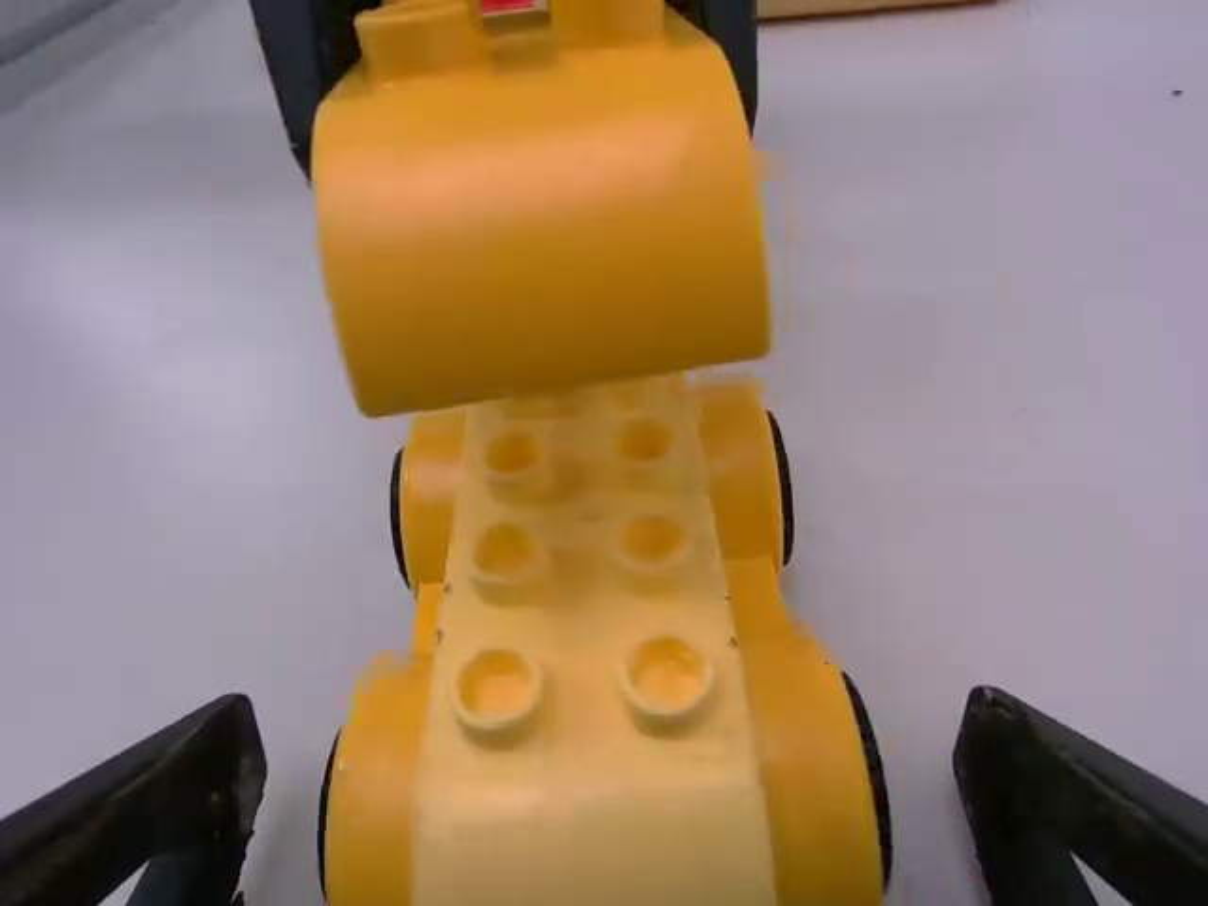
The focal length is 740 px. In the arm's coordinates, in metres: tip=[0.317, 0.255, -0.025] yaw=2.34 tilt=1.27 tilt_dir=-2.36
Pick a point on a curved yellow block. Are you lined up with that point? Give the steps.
Curved yellow block: at (538, 227)
Spot straight below the gripper: (611, 733)
Offset right in the image ≈ 0.000 m
Offset up in the image ≈ 0.006 m
Image right, in the arm's axes = (cos(yaw), sin(yaw)) = (cos(2.34), sin(2.34)) = (-0.696, 0.718)
Image up, in the arm's axes = (-sin(yaw), cos(yaw)) = (-0.718, -0.696)
Move = offset right * image right + offset up * image up = 0.000 * (-0.696, 0.718) + 0.006 * (-0.718, -0.696) = (-0.004, -0.004) m
Target = tip + move = (0.317, 0.255) + (-0.004, -0.004) = (0.313, 0.251) m
Length of the move = sqrt((-0.004)^2 + (-0.004)^2) = 0.006 m
Lined up (within 0.02 m)? 0.006 < 0.02, so yes
